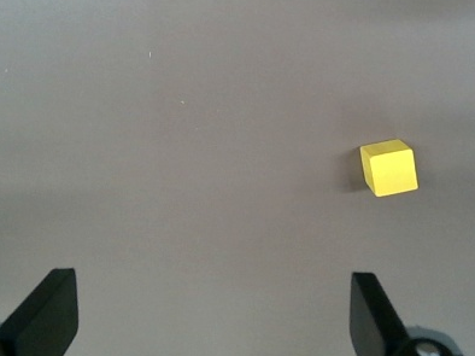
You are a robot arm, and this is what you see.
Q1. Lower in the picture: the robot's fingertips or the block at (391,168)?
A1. The robot's fingertips

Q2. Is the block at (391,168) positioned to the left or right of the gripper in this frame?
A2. Right

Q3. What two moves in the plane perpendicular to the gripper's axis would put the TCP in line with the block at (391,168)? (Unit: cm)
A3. 17.6 centimeters to the right, 4.4 centimeters down

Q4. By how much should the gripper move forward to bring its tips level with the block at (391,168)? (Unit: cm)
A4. 36.2 centimeters

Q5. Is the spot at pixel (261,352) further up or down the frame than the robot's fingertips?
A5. Down

